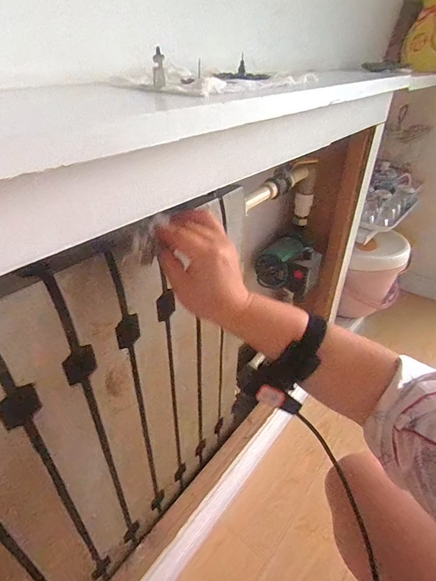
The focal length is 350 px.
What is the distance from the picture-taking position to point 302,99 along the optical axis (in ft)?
1.256

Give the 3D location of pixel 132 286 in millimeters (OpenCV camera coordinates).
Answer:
(-91, -4, 372)

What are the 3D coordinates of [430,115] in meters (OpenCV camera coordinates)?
(0.603, -0.498, 0.987)

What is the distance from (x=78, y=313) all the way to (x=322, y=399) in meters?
0.272

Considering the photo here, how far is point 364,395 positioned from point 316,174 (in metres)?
0.540

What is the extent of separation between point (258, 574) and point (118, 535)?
0.312 metres

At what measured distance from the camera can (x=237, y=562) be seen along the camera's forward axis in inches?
26.69

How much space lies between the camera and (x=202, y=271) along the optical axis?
12.95 inches

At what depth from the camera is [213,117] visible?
285mm

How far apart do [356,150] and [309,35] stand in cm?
39.8

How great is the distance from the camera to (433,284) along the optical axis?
133.4 centimetres

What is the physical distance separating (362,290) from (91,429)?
81.0cm

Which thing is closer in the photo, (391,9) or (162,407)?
(162,407)

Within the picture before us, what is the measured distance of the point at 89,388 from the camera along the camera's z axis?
0.378 metres

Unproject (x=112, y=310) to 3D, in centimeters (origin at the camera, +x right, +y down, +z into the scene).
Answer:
(-11.0, 2.0, 36.2)

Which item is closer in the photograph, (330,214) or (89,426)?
(89,426)

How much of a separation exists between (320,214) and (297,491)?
61.9cm

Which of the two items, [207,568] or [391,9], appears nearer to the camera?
[207,568]

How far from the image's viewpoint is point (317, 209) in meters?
0.805

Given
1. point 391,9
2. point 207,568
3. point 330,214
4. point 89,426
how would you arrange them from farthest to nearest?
point 391,9, point 330,214, point 207,568, point 89,426

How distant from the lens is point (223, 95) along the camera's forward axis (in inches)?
13.45

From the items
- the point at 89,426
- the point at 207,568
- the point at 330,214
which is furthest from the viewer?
the point at 330,214

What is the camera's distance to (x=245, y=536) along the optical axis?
710 millimetres
